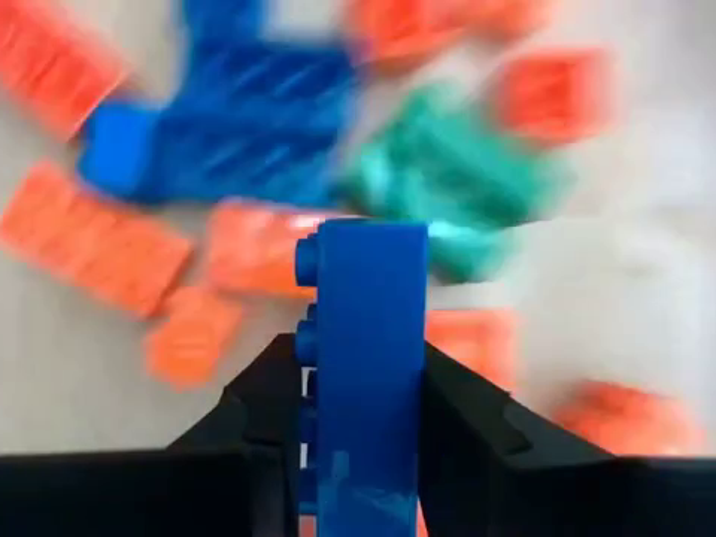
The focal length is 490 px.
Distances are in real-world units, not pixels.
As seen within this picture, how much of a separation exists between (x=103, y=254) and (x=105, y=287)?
0.01 metres

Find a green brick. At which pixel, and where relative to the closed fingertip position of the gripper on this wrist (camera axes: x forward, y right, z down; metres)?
(455, 179), offset (0.064, 0.033, -0.050)

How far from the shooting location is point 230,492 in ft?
0.11

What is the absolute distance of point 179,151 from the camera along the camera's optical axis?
0.545ft

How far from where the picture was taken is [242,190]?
16.9cm

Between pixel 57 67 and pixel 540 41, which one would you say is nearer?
pixel 57 67

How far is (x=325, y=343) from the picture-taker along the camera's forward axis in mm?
84

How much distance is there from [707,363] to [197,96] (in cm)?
23.9

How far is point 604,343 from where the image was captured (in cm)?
21.4

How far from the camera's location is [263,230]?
17.0 centimetres

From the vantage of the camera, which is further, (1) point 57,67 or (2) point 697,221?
(2) point 697,221

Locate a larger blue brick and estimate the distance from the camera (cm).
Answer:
[239, 134], 17.0 cm

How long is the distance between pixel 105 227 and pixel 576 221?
0.19 m

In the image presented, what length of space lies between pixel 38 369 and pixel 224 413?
15.4 centimetres

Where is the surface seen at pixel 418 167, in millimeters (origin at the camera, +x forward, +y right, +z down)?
(171, 21, -35)

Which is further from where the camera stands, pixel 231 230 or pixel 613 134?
pixel 613 134

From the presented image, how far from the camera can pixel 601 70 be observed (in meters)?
0.22

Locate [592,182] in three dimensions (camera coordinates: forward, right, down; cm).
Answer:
(21.6, 10.0, -3.7)

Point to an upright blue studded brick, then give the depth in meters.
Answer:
(366, 366), 0.085 meters

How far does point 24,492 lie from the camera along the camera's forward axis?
3.2cm
